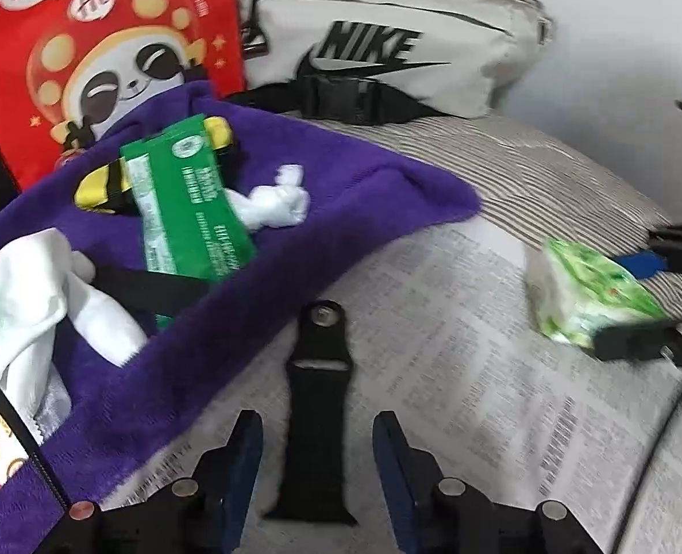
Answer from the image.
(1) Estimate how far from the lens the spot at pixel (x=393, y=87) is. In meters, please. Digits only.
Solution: 0.301
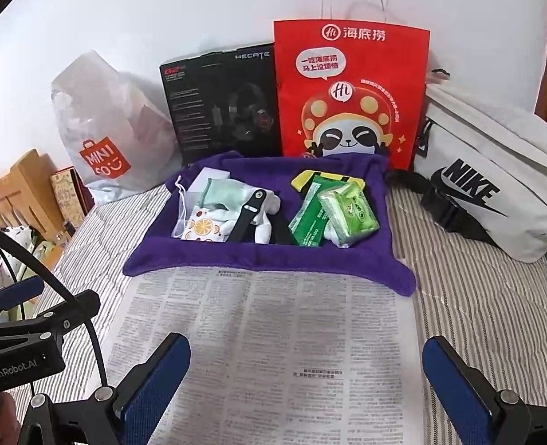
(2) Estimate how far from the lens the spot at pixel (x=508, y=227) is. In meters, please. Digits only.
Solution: 0.280
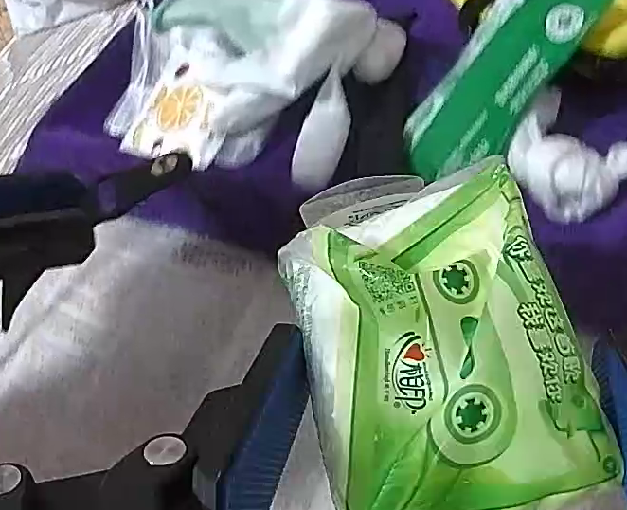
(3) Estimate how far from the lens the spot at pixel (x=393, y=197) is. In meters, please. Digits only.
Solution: 0.127
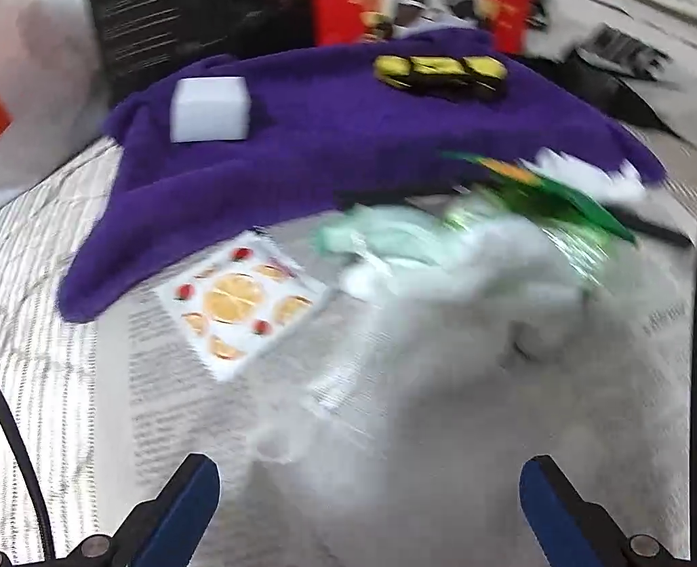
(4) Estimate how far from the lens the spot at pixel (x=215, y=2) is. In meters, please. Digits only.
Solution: 0.308
